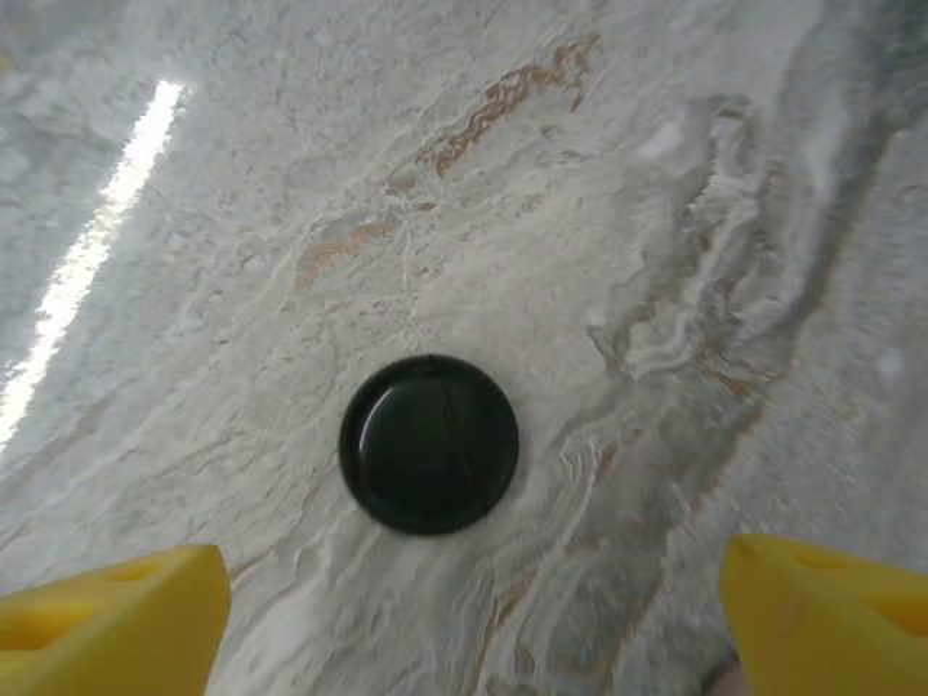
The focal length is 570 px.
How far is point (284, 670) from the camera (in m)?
0.157
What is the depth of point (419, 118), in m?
0.170
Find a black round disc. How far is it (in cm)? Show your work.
Position in the image: (428, 444)
Edge pixels: (428, 354), (428, 535)
Span in the image = 535 − 354 = 181 px
Real span ≈ 4.9 cm
Depth = focal length × real span / span in the image = 570 × 4.9 / 181 = 15.4 cm
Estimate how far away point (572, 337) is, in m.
0.178
